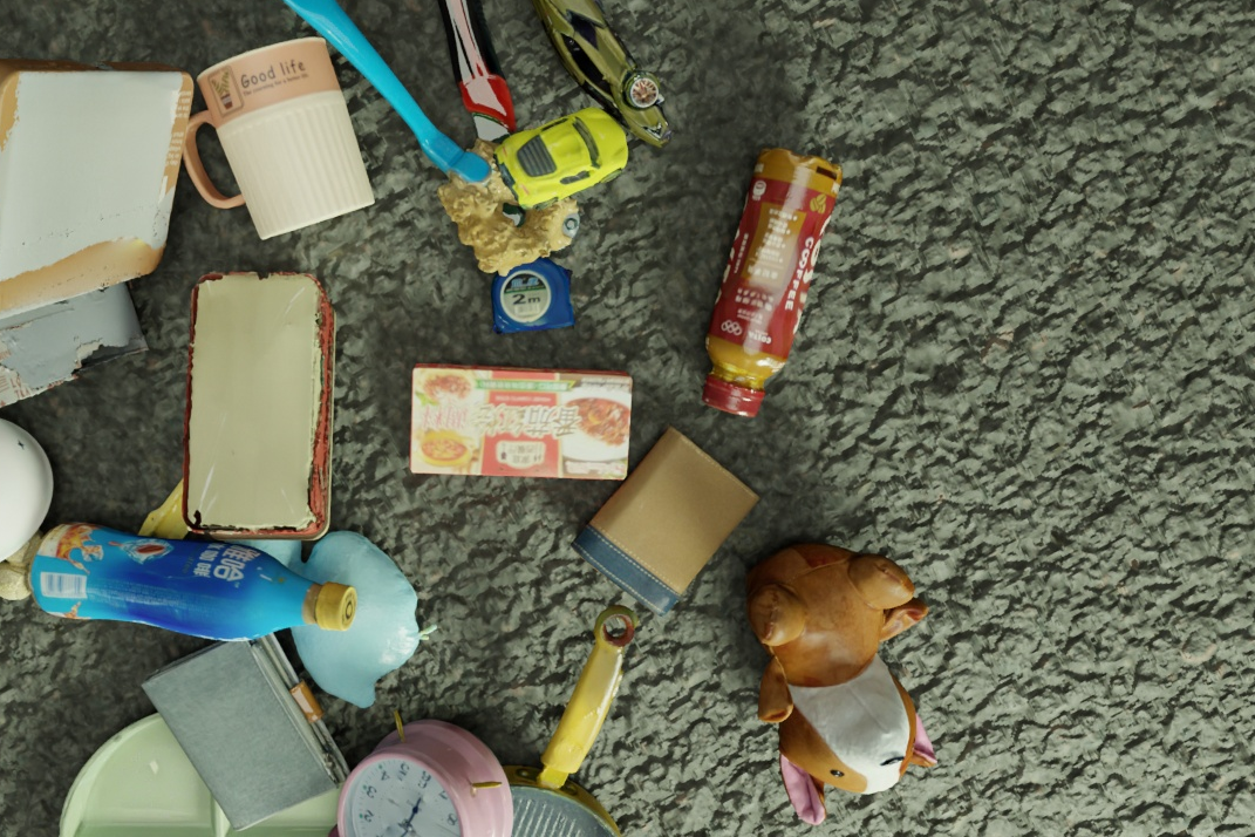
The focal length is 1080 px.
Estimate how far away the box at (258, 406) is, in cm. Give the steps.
Endpoints: (251, 272), (244, 540)
True span ≈ 17.2 cm
Span in pixels = √((251 − 244)² + (540 − 272)²) = 268 px
Distance = focal length × true span / span in pixels = 1080 × 17.2 / 268 = 69.3 cm
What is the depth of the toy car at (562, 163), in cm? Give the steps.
Endpoints: (502, 176), (626, 133)
True span ≈ 8.2 cm
Span in pixels = √((626 − 502)² + (176 − 133)²) = 131 px
Distance = focal length × true span / span in pixels = 1080 × 8.2 / 131 = 67.6 cm
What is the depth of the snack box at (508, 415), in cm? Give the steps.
Endpoints: (411, 418), (629, 426)
True span ≈ 15.3 cm
Span in pixels = √((629 − 411)² + (426 − 418)²) = 218 px
Distance = focal length × true span / span in pixels = 1080 × 15.3 / 218 = 75.8 cm
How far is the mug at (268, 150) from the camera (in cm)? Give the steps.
Endpoints: (243, 52), (297, 229)
True span ≈ 11.9 cm
Span in pixels = √((297 − 243)² + (229 − 52)²) = 185 px
Distance = focal length × true span / span in pixels = 1080 × 11.9 / 185 = 69.5 cm
